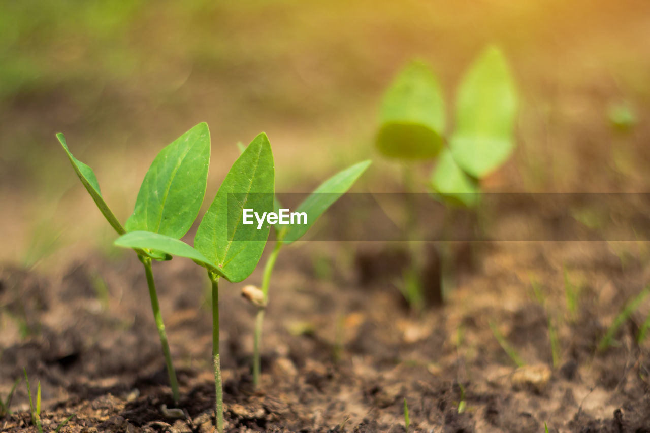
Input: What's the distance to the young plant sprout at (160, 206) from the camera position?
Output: 18.5cm
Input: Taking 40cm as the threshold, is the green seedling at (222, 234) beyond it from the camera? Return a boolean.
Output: false
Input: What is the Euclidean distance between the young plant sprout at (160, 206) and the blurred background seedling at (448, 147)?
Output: 14.9cm
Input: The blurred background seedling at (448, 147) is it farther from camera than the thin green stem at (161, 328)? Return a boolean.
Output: true
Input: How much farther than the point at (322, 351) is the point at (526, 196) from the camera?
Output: 7.8cm
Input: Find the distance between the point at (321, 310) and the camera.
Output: 29.1cm
